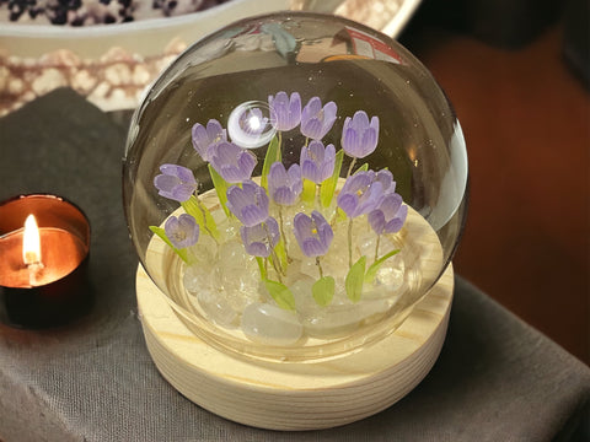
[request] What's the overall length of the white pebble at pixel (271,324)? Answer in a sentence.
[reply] I'd guess 0.020 meters.
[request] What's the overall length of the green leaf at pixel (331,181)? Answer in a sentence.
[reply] I'd guess 0.020 meters.
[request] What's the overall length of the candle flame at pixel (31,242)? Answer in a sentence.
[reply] I'd guess 0.018 meters.
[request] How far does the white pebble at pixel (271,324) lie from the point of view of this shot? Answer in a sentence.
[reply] The depth is 0.421 meters.
